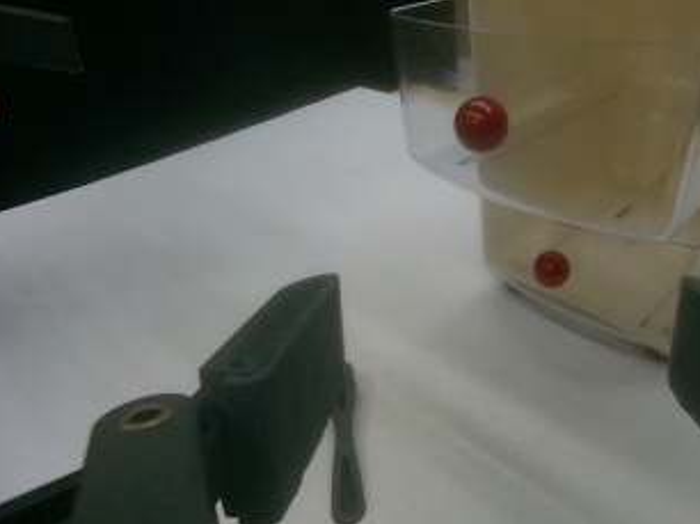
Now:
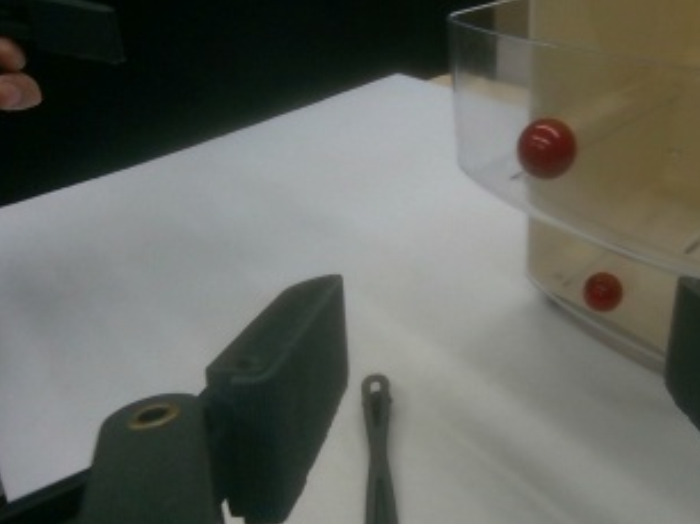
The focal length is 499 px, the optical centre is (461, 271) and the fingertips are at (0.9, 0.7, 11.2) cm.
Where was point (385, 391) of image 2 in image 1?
[350, 377]
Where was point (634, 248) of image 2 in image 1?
[573, 217]
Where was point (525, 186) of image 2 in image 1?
[474, 172]
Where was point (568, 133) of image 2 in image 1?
[499, 109]
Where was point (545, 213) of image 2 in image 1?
[494, 193]
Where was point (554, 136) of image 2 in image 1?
[487, 111]
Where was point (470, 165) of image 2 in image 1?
[419, 154]
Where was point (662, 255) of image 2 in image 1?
[597, 221]
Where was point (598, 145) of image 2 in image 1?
[542, 136]
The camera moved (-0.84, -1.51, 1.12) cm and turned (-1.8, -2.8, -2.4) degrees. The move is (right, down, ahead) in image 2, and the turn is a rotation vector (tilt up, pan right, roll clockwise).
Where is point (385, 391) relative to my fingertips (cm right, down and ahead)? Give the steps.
Same point in image 1: (350, 377)
Lens distortion: small
Without the rotation = (350, 377) rotated by (1.8, 2.8, 2.4) degrees = (372, 356)
Parallax in y = 356 - 391 = -35 px
Pixels from centre = 356 - 271 = 85 px
Depth = (focal length × move down - pixels from centre × move ahead) / parallax = (499 × (-1.51) - 85 × 1.12) / (-35) = (-753.49 - 95.2) / (-35) = -848.69 / (-35) = 24.2 cm
Right of the camera = (x - centre x) × depth / focal length = (385 - 461) × 24.2 / 499 = -3.7 cm
Down from the camera = (y - centre y) × depth / focal length = (391 - 271) × 24.2 / 499 = 5.8 cm
From the fingertips = (right, down, depth) - fingertips = (-3.7, 5.8, 24.2) - (0.9, 0.7, 11.2) = (-4.6, 5.1, 13.0) cm
Between the fingers? no
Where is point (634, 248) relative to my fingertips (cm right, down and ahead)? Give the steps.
Same point in image 1: (573, 217)
Lens distortion: small
Without the rotation = (573, 217) rotated by (1.8, 2.8, 2.4) degrees = (602, 206)
Parallax in y = 206 - 248 = -42 px
Pixels from centre = 206 - 271 = -65 px
Depth = (focal length × move down - pixels from centre × move ahead) / parallax = (499 × (-1.51) - (-65) × 1.12) / (-42) = (-753.49 - (-72.8)) / (-42) = -680.69 / (-42) = 16.2 cm
Right of the camera = (x - centre x) × depth / focal length = (634 - 461) × 16.2 / 499 = 5.6 cm
Down from the camera = (y - centre y) × depth / focal length = (248 - 271) × 16.2 / 499 = -0.7 cm
From the fingertips = (right, down, depth) - fingertips = (5.6, -0.7, 16.2) - (0.9, 0.7, 11.2) = (4.7, -1.4, 5.0) cm
Between the fingers? no
